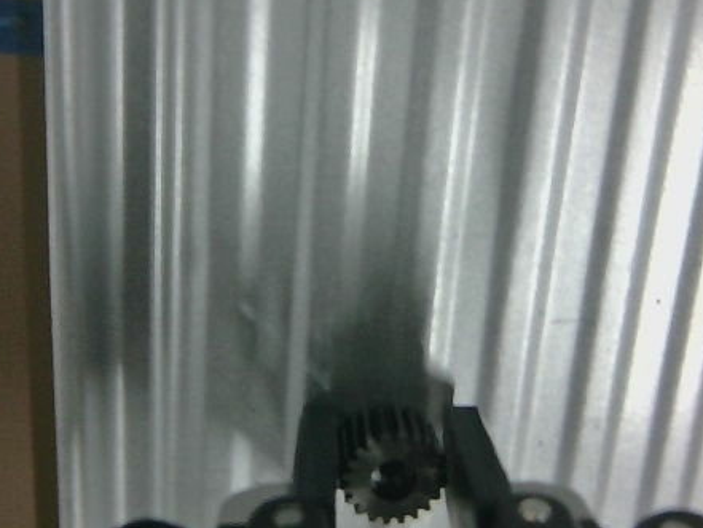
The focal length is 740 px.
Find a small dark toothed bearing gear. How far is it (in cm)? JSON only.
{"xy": [389, 452], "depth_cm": 14.4}
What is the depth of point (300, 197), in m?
0.145
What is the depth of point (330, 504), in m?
0.119
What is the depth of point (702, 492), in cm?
16.9
